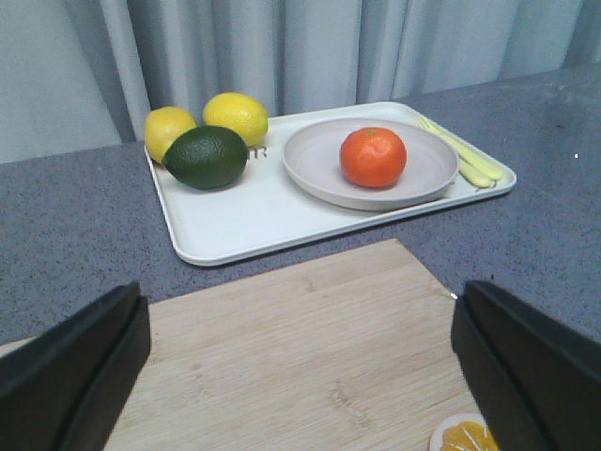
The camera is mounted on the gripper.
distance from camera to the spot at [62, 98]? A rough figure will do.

I'd estimate 0.54 m.

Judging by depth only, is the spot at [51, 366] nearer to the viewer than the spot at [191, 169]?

yep

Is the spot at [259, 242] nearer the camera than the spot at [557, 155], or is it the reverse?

Looks like the spot at [259, 242].

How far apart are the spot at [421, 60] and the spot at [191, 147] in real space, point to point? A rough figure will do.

Close to 0.46 m.

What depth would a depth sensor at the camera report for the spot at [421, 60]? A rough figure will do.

Roughly 0.76 m from the viewpoint.

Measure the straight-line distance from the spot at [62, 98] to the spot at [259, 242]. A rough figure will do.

Just about 0.31 m.

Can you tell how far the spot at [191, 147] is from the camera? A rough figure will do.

Somewhere near 0.46 m.

